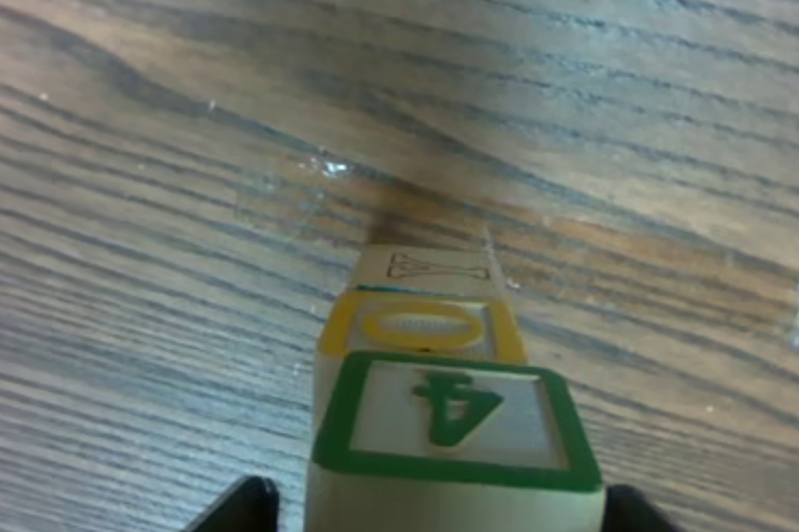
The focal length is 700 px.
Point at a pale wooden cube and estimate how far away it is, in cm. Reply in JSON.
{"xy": [452, 477], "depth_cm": 7.2}
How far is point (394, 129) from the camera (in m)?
0.146
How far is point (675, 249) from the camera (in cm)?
15.4
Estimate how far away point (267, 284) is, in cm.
15.4
